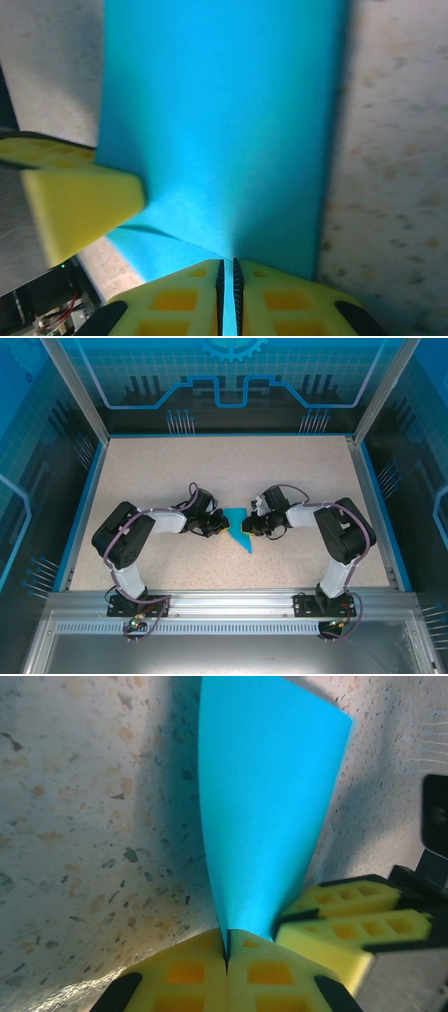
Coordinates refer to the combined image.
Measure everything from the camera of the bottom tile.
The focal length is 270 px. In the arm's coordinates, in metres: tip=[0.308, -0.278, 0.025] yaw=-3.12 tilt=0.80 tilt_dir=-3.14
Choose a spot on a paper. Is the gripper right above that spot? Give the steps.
Paper: pixel (266, 795)
Spot straight below the gripper: (199, 922)
Offset right in the image ≈ 0.034 m
Offset up in the image ≈ 0.042 m
Image right, in the arm's axes = (cos(yaw), sin(yaw)) = (cos(-3.12), sin(-3.12)) = (-1.000, -0.022)
Image up, in the arm's axes = (-sin(yaw), cos(yaw)) = (0.022, -1.000)
Move = offset right * image right + offset up * image up = 0.034 * (-1.000, -0.022) + 0.042 * (0.022, -1.000) = (-0.033, -0.043) m
Goal = tip + move = (0.308, -0.278) + (-0.033, -0.043) = (0.275, -0.321) m
Distance to move = sqrt((-0.033)^2 + (-0.043)^2) = 0.054 m
Lined up (within 0.02 m)? 0.054 >= 0.02, so no
